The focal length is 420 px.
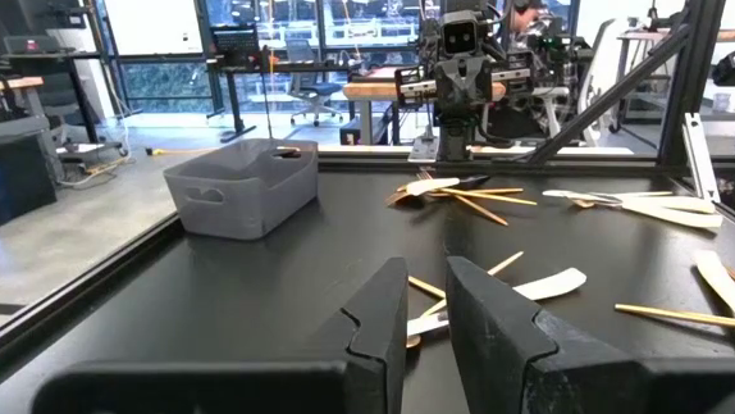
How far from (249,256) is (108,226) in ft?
8.522

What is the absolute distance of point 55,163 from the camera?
10.374ft

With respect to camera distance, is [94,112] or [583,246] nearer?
[583,246]

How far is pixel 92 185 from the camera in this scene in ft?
11.023

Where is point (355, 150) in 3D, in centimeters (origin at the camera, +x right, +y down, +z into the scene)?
(-2.3, -11.2, 82.9)

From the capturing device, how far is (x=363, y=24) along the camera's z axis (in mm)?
3950

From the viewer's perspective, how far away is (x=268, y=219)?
1.777ft

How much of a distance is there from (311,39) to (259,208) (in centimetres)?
390.6

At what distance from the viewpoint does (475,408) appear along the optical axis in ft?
0.267

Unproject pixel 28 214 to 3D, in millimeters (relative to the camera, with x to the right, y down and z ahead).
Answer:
(-2270, 51, 2867)

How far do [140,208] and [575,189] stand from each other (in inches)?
114.91

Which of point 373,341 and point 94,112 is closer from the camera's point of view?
point 373,341

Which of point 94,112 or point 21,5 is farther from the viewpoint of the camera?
point 94,112

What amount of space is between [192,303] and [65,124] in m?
4.176

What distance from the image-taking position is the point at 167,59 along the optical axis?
4.360 m

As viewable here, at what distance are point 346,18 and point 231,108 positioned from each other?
1.588 metres

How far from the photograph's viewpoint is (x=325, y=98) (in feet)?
13.357

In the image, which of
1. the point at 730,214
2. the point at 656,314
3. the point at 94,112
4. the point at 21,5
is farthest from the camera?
the point at 94,112

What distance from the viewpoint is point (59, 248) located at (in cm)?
239.2

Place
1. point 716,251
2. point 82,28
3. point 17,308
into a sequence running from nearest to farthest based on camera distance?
point 716,251, point 17,308, point 82,28

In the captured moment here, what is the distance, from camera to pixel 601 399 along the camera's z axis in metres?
0.041

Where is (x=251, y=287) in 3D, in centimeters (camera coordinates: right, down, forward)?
(-11.8, 8.2, 43.0)

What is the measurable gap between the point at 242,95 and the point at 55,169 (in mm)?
1812
